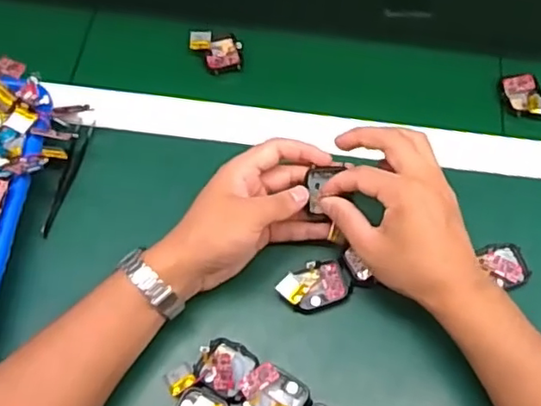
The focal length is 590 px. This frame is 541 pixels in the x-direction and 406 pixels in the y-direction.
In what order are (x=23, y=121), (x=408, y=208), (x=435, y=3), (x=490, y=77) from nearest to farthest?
1. (x=408, y=208)
2. (x=23, y=121)
3. (x=490, y=77)
4. (x=435, y=3)

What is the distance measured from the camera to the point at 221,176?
0.440m

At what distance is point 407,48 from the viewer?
0.606m

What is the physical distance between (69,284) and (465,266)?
1.069 ft

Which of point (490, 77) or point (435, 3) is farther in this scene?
point (435, 3)

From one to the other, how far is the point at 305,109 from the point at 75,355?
0.325 m

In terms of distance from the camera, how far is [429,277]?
1.302 feet

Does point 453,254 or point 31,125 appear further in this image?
point 31,125

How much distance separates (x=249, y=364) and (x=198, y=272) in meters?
0.079

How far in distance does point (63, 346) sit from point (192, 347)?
9.6 centimetres

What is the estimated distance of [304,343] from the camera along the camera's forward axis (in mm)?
451

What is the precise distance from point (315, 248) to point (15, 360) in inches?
9.11

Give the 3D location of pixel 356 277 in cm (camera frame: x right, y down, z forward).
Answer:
(6.9, 6.0, 46.7)

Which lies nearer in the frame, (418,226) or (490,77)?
(418,226)

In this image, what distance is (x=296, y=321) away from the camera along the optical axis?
45.9cm

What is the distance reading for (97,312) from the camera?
410mm

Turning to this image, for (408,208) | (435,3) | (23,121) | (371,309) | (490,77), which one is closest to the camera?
(408,208)

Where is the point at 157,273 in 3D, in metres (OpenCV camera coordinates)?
(-0.078, 0.051, 0.421)

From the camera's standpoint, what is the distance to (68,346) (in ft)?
1.308

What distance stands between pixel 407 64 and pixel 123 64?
0.275 metres

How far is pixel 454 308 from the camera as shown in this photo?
389 mm

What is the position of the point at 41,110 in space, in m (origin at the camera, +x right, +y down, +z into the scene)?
(-0.187, -0.074, 0.515)

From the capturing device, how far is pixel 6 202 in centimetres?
47.7
